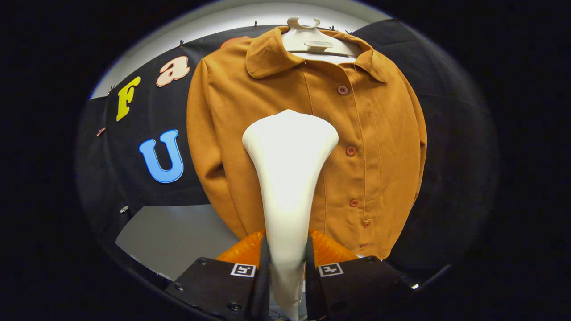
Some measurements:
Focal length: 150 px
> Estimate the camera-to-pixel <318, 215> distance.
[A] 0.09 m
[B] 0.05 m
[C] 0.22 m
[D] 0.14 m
[C] 0.22 m
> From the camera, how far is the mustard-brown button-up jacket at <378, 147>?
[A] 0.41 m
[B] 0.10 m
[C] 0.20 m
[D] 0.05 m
[C] 0.20 m
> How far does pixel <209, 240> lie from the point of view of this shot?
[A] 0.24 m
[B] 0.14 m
[A] 0.24 m
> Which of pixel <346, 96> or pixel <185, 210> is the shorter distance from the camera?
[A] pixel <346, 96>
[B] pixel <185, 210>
[A] pixel <346, 96>
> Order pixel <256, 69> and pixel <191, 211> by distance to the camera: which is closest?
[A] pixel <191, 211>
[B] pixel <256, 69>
[B] pixel <256, 69>
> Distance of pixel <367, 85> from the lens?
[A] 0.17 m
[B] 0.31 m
[A] 0.17 m
